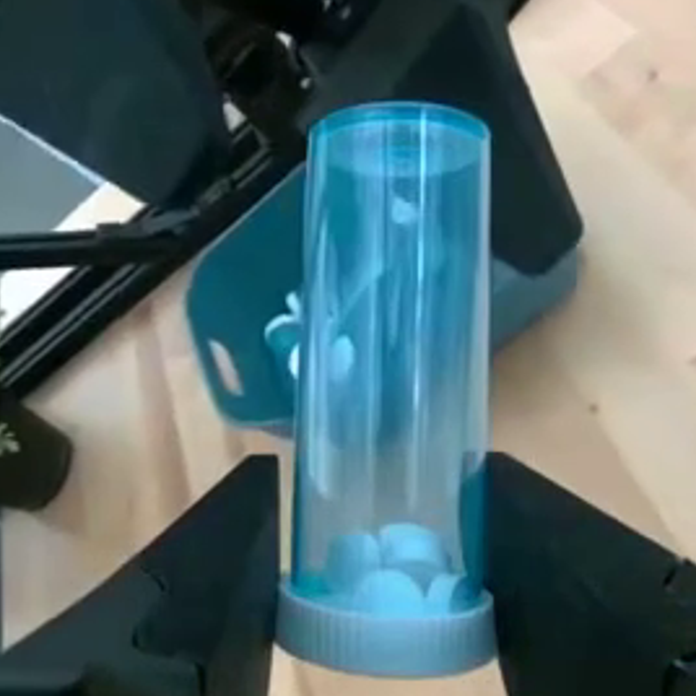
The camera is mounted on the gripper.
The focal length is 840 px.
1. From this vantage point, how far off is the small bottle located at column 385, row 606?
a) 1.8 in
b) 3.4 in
b
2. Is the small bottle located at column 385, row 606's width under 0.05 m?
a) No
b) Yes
b
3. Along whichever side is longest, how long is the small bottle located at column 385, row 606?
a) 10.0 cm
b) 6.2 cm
b
